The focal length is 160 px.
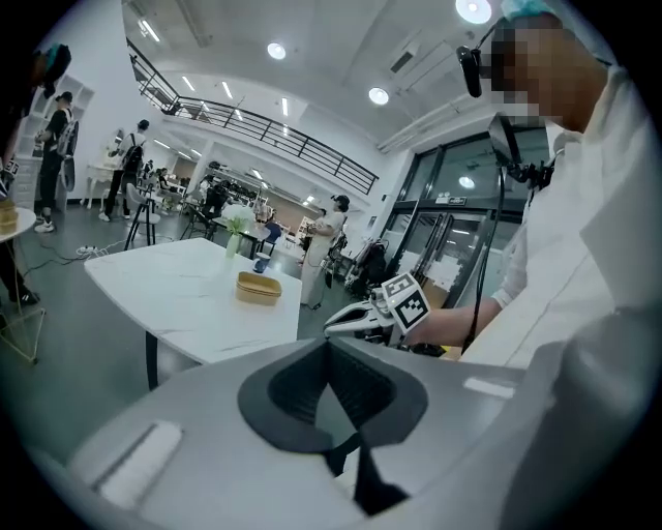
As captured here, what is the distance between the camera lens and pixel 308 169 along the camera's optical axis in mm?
3981

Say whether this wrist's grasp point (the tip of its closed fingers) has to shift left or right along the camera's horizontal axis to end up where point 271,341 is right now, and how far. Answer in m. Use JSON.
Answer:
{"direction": "left", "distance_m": 0.162}

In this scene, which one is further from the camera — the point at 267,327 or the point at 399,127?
the point at 399,127

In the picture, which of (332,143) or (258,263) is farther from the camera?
(332,143)

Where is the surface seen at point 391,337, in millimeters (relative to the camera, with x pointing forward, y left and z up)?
(246, -110, -131)

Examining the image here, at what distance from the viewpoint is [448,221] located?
2319 mm

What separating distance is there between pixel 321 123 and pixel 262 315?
208.72 inches

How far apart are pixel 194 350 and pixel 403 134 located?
17.525 ft

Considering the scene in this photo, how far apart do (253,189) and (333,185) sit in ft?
8.17

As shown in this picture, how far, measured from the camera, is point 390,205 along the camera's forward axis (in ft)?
12.73

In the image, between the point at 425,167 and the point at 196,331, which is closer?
the point at 196,331

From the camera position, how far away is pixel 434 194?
2858mm

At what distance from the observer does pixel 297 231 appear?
509.3 cm

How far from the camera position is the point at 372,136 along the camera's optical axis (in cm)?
392.7

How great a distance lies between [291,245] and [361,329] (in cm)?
457.9

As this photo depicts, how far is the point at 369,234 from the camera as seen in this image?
4058mm

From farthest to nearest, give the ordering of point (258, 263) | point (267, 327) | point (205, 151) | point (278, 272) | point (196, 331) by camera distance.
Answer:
point (205, 151) > point (278, 272) > point (258, 263) > point (267, 327) > point (196, 331)

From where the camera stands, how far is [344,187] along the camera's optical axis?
434.1 centimetres

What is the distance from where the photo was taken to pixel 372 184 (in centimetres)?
464.6

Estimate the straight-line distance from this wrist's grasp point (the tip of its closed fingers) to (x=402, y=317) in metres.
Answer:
0.18

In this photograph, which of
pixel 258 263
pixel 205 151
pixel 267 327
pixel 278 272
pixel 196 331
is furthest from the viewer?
pixel 205 151

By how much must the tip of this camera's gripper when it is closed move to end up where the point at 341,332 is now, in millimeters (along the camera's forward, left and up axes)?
(157, -17, -73)

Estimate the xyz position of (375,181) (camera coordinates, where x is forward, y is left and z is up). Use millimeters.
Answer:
(4604, -1542, 2619)

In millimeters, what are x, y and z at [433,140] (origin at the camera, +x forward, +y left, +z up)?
(2791, -2573, 2986)

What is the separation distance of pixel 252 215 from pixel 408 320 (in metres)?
0.79

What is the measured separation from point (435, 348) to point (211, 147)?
21.658ft

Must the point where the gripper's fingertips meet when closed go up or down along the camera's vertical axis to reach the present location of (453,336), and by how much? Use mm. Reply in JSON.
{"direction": "down", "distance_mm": 99}
